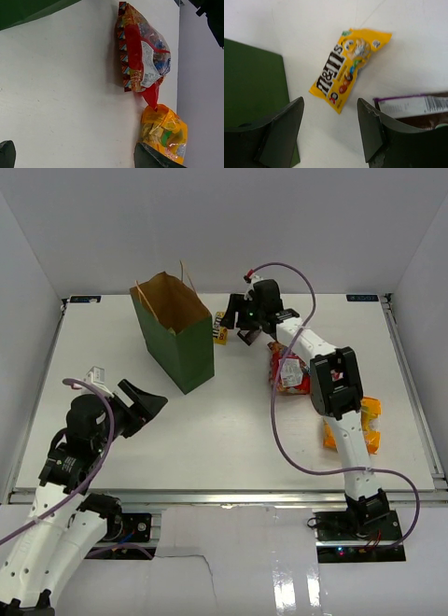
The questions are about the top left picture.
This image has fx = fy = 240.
> For alignment with the red bag located at 144,50, is a left correction of the hand required? Answer yes or no.
No
> In the direction the gripper is pointing, how far off is the red bag located at 144,50 (centimeters)?
About 34.8 cm
